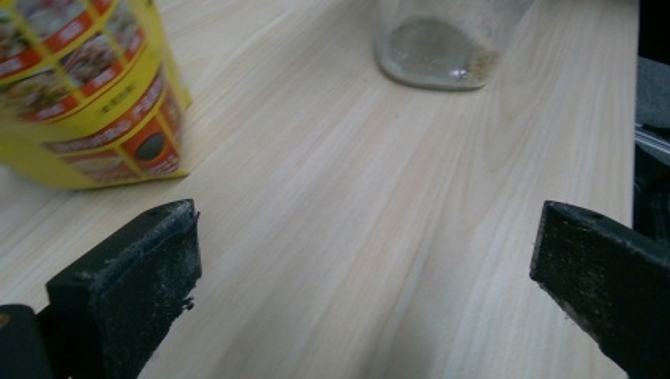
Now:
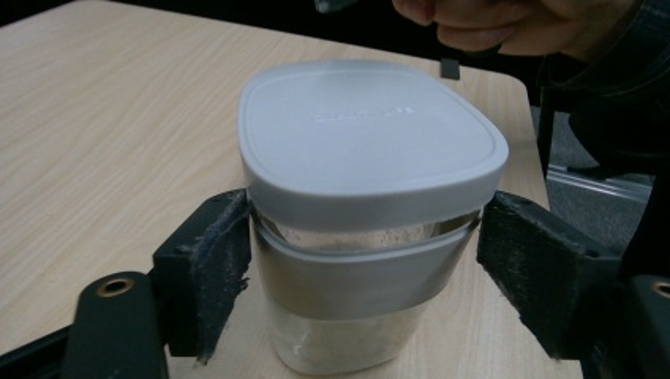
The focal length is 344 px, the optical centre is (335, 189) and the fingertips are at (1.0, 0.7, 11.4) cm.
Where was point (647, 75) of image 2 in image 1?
out of view
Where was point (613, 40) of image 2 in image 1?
out of view
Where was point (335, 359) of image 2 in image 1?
[423, 64]
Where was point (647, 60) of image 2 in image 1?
out of view
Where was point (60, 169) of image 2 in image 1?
out of view
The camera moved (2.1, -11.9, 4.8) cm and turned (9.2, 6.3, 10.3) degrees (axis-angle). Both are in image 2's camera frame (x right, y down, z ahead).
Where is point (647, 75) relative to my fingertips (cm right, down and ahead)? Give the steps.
In image 1: out of view, so can't triangulate
Estimated depth ≈ 20.5 cm
Right of the camera ≈ 18.7 cm
Down from the camera ≈ -6.9 cm
From the fingertips = (right, down, depth) - fingertips = (18.7, -6.9, 20.5) - (1.0, 0.7, 11.4) = (17.7, -7.6, 9.1) cm
Is that point where the fingertips would close? no
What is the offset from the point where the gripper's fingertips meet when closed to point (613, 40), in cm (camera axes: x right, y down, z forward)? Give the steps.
In image 1: out of view, so can't triangulate
Estimated depth ≈ 20.8 cm
Right of the camera ≈ 17.0 cm
Down from the camera ≈ -9.1 cm
From the fingertips = (right, down, depth) - fingertips = (17.0, -9.1, 20.8) - (1.0, 0.7, 11.4) = (16.0, -9.8, 9.4) cm
Is that point where the fingertips would close? no
